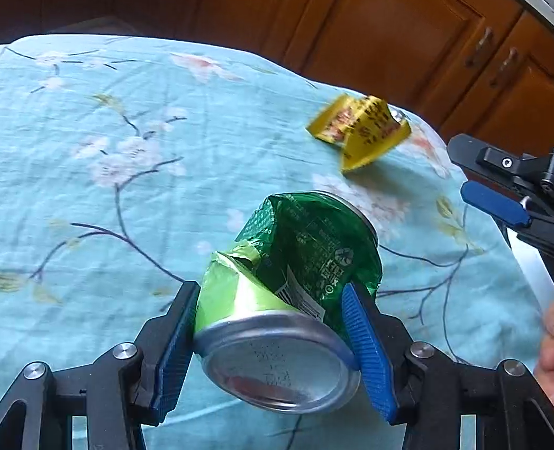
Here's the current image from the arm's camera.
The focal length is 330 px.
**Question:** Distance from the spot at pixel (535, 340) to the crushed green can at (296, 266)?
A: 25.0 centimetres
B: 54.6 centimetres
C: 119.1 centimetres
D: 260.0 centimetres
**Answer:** A

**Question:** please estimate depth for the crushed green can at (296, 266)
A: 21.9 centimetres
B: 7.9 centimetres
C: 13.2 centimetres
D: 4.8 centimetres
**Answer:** C

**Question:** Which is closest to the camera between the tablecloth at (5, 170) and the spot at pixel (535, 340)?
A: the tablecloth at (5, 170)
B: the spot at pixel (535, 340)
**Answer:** A

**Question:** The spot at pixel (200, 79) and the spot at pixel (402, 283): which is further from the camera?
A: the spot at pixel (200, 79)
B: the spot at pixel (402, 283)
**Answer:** A

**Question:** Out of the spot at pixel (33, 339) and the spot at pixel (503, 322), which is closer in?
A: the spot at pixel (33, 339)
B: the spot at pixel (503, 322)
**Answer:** A

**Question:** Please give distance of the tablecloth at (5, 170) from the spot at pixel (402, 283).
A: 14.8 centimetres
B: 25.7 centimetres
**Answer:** B

